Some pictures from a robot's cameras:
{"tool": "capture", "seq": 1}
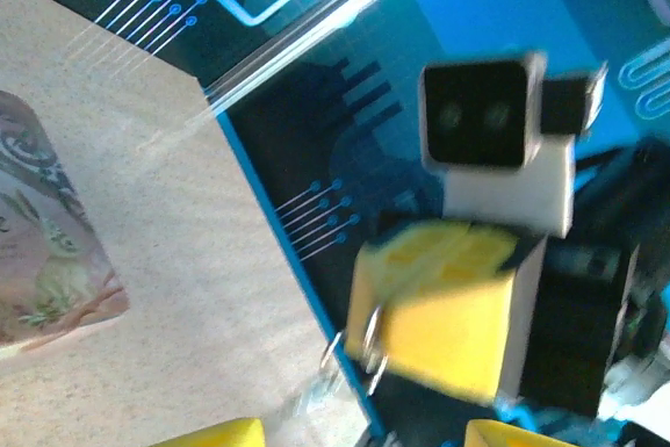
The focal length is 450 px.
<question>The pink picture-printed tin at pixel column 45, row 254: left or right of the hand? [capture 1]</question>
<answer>left</answer>
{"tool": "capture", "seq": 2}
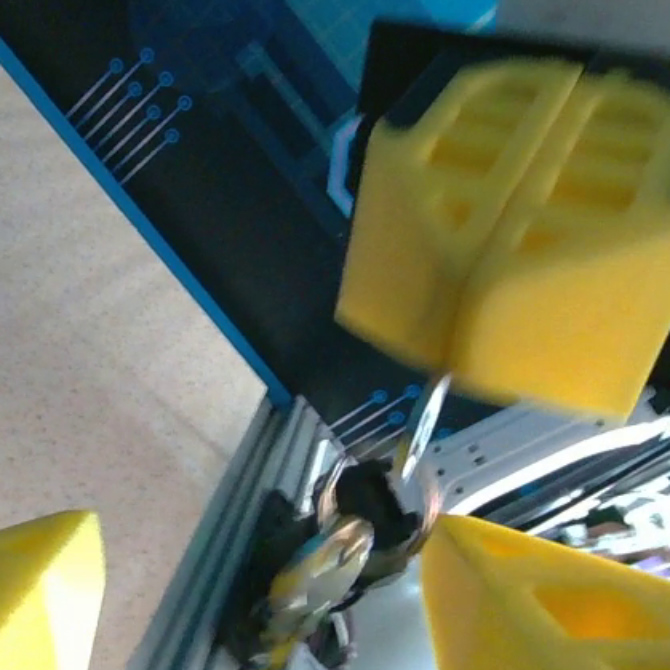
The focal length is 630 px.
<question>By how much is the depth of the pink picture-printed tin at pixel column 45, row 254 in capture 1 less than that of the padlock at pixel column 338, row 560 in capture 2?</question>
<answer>18.9 cm</answer>
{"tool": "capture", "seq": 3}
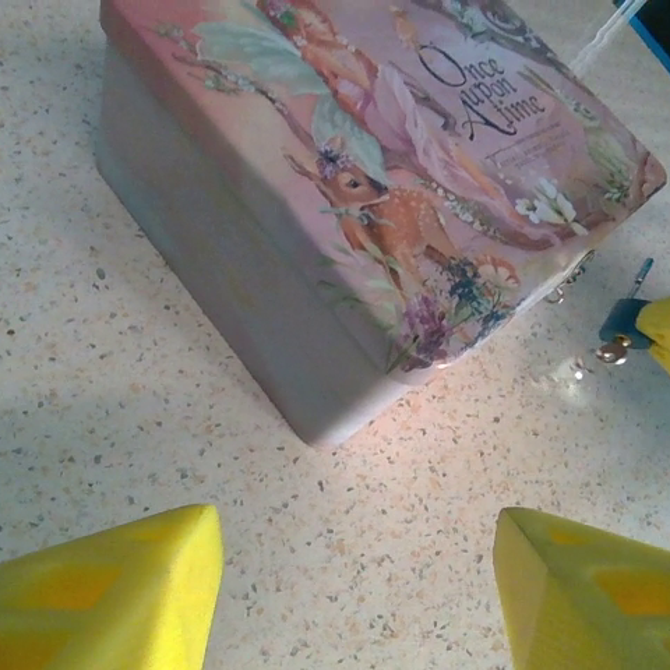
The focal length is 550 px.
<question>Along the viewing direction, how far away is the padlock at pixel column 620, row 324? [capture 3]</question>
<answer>26.9 cm</answer>
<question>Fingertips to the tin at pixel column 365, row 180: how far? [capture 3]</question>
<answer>12.8 cm</answer>
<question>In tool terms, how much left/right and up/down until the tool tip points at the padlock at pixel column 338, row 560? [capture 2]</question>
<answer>5.8 cm right, 30.5 cm down</answer>
